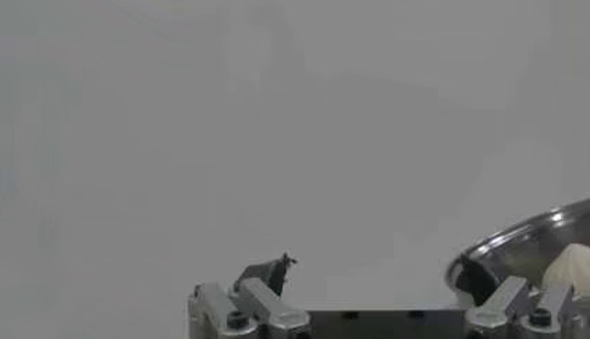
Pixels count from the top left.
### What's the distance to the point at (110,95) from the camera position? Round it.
It's 28 inches away.

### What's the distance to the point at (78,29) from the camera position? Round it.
It's 28 inches away.

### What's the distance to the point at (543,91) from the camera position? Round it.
It's 25 inches away.

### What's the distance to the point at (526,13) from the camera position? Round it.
It's 25 inches away.

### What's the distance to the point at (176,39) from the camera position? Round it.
It's 28 inches away.

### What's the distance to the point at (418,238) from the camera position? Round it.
It's 26 inches away.

